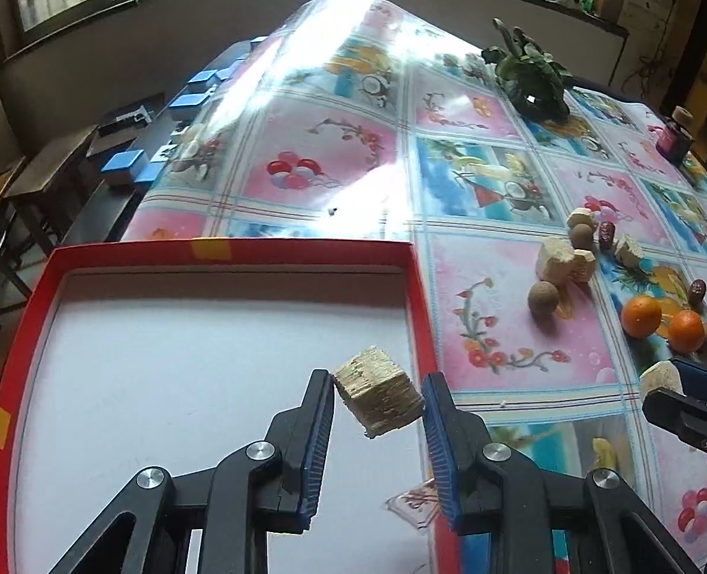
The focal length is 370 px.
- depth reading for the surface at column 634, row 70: 40 inches.
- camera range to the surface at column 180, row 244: 9 inches.
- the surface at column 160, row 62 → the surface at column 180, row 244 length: 53 inches.
